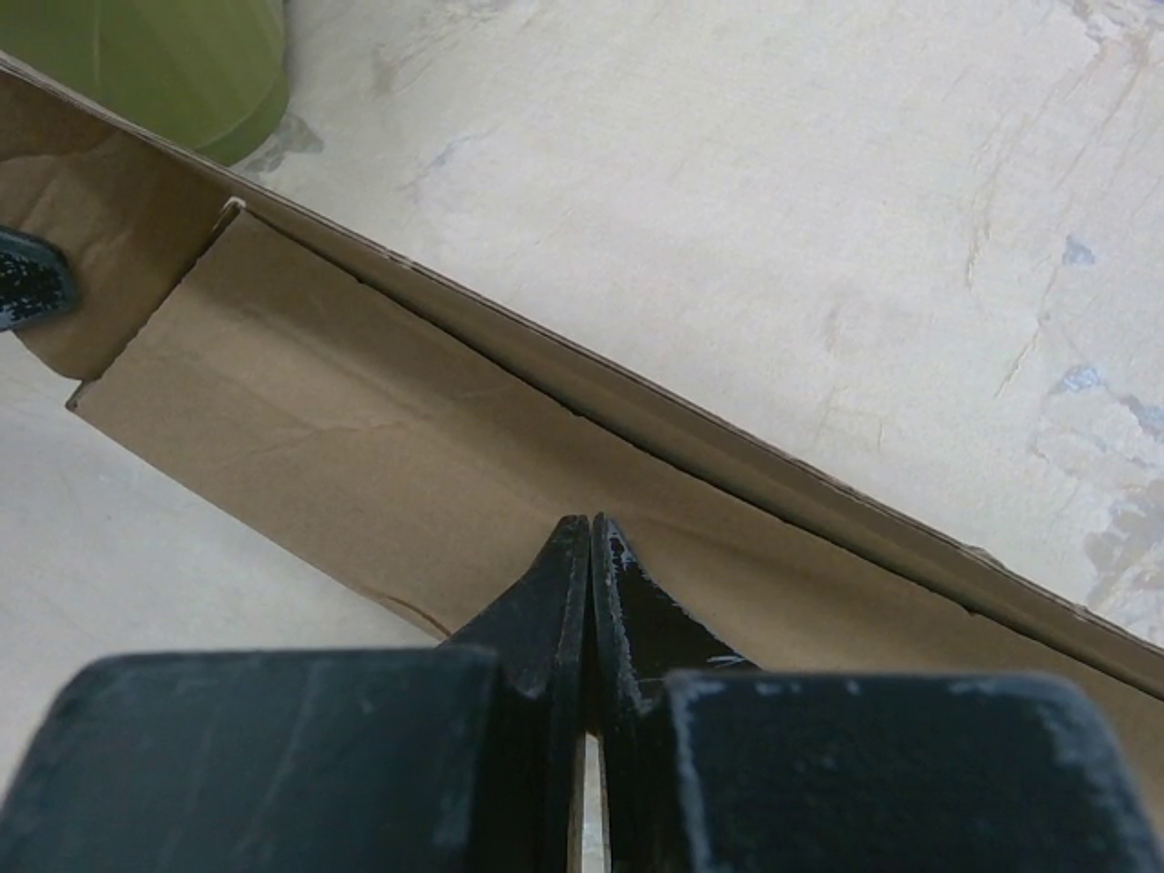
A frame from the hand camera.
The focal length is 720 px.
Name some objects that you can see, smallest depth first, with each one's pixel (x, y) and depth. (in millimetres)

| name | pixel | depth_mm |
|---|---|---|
| black plastic part | [37, 282] | 133 |
| green bucket | [208, 77] | 323 |

